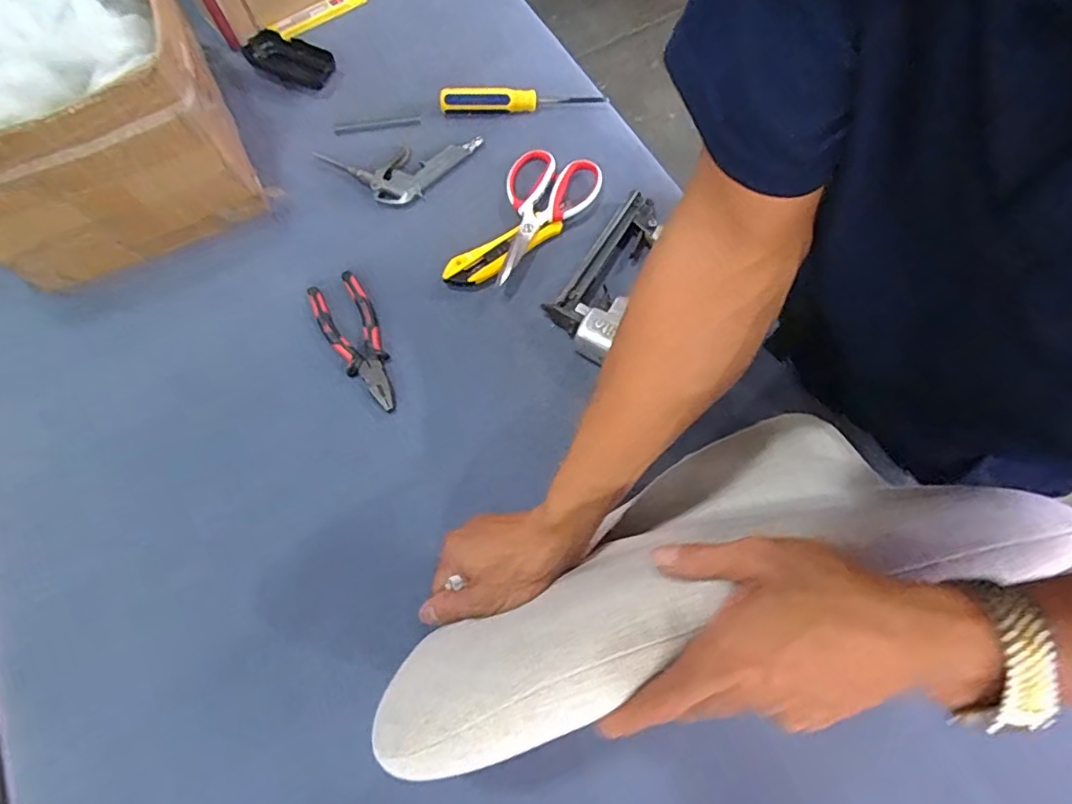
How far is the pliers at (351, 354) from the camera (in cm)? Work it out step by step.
Edges: (341, 277), (396, 401)
True span across the line of sight ≈ 13.3 cm
Apparent span = √((396 - 341)² + (401 - 277)²) = 136 px
Focal length ≈ 570 px
Depth = focal length × true span / apparent span = 570 × 13.3 / 136 = 55.7 cm
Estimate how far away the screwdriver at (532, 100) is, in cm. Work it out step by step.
Edges: (438, 100), (606, 100)
True span across the line of sight ≈ 19.8 cm
Apparent span = 606 - 438 = 168 px
Depth = focal length × true span / apparent span = 570 × 19.8 / 168 = 67.2 cm
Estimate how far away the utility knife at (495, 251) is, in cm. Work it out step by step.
Edges: (444, 283), (564, 225)
True span across the line of sight ≈ 14.0 cm
Apparent span = √((564 - 444)² + (283 - 225)²) = 133 px
Depth = focal length × true span / apparent span = 570 × 14.0 / 133 = 60.0 cm
